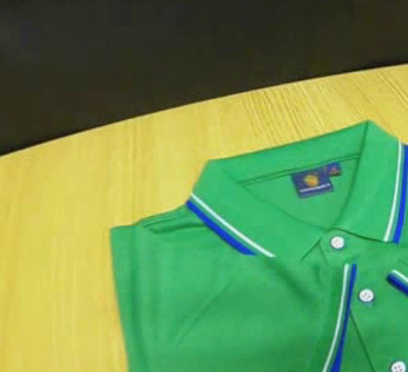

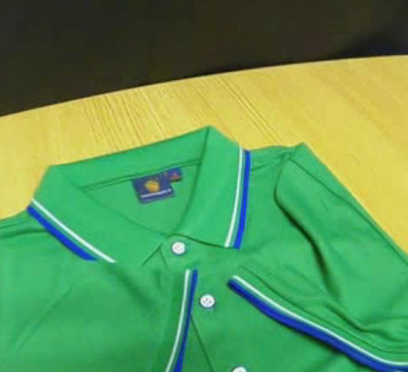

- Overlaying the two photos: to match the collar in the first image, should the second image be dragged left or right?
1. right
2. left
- 1
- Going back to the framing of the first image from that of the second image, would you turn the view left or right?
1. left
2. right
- 1
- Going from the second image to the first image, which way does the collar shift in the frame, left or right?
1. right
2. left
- 1
